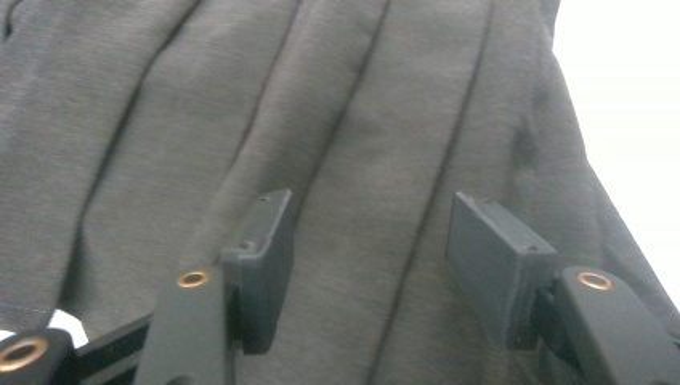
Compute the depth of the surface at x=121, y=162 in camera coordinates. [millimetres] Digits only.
157
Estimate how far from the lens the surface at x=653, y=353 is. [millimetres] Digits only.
51
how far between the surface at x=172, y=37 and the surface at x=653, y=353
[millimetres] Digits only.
204
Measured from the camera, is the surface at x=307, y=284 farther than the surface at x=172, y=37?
No
